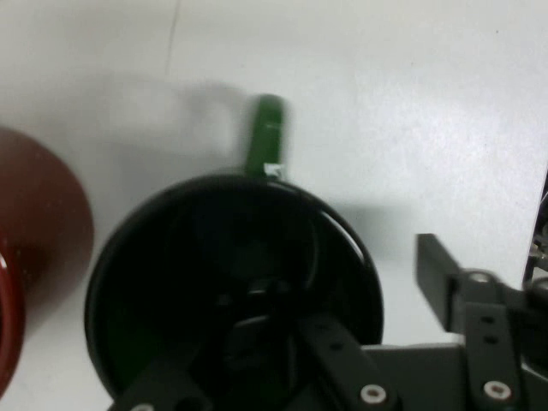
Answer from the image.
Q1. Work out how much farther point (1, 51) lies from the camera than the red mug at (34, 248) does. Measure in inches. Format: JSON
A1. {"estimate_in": 1.8}

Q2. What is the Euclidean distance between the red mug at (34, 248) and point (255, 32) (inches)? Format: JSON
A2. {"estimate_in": 4.6}

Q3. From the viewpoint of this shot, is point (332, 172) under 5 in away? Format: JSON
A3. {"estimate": false}

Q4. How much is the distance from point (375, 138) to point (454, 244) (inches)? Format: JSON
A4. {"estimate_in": 2.4}

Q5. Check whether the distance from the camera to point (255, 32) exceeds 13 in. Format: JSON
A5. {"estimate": false}

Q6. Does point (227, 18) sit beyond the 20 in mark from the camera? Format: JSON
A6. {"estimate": false}

